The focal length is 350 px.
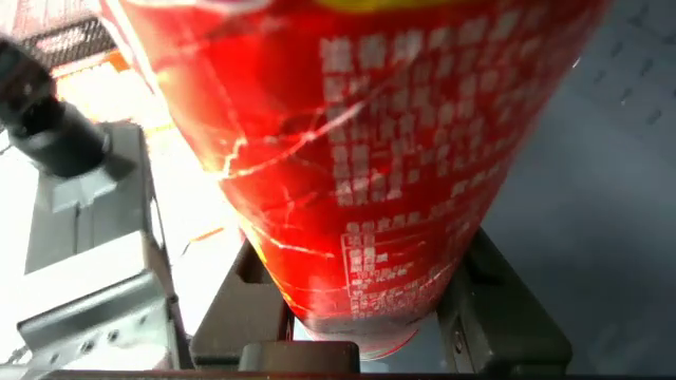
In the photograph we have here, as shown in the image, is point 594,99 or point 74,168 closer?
point 594,99

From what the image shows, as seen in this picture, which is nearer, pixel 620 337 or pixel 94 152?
pixel 620 337

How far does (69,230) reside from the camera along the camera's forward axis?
0.377m

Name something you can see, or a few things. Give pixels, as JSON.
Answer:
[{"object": "can", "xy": [369, 158]}]

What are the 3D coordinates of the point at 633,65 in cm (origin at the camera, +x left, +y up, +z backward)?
(-20.2, 8.3, -23.4)

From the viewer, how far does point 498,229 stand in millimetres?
235

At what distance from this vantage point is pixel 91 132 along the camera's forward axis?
407mm

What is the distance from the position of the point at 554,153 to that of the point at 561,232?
6.9cm

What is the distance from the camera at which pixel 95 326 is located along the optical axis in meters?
0.337

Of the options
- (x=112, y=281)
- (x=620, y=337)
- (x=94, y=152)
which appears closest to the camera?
(x=620, y=337)

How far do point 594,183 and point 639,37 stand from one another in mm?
98

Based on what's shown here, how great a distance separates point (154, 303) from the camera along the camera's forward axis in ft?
1.150

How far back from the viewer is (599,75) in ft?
0.841

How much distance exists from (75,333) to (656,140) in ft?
1.704

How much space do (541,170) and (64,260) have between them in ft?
1.502

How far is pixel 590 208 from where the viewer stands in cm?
23.6

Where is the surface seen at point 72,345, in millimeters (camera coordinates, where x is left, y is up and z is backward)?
(255, -152, -328)

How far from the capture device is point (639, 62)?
230 millimetres
